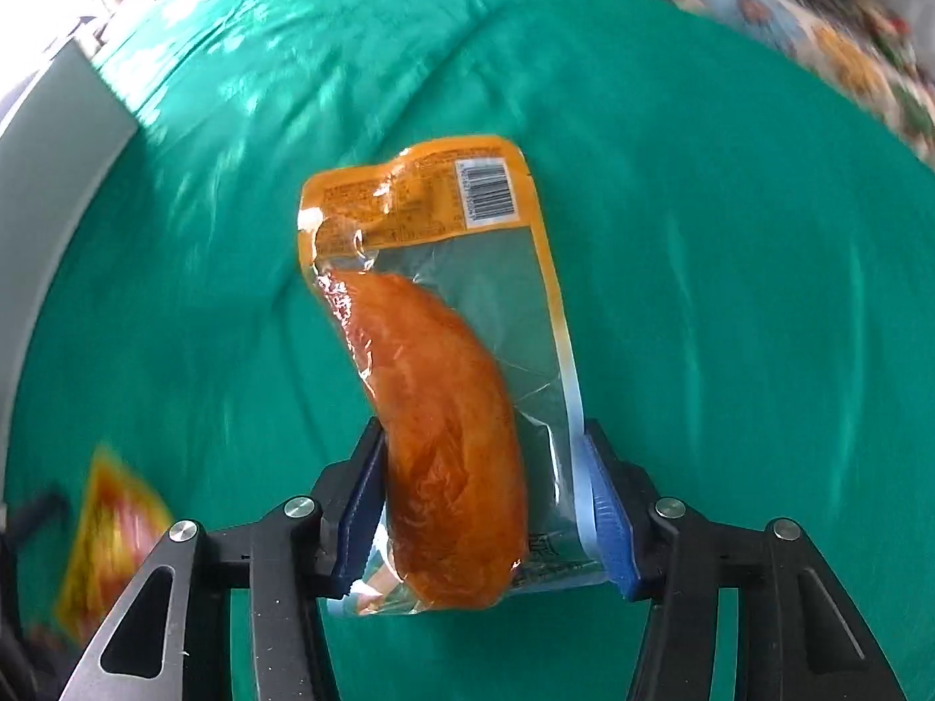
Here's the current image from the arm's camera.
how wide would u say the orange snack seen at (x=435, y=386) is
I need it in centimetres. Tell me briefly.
Probably around 3.4 cm.
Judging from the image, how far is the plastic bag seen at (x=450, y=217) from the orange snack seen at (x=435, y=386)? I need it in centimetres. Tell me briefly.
About 6.2 cm.
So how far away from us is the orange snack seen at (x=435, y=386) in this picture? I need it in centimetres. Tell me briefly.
Roughly 10.9 cm.
